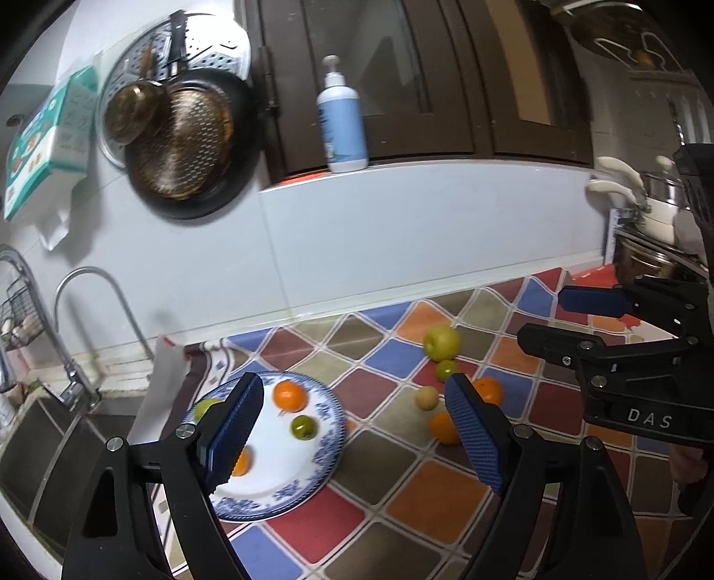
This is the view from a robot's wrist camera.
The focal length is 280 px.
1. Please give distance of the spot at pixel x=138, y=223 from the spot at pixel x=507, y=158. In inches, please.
About 26.3 in
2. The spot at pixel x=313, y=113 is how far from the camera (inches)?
About 14.1 in
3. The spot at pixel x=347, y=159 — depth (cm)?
About 34.9 cm
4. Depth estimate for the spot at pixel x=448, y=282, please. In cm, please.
About 44.0 cm
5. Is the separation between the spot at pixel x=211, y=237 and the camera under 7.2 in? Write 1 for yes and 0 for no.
0
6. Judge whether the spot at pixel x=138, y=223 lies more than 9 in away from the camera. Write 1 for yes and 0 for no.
1
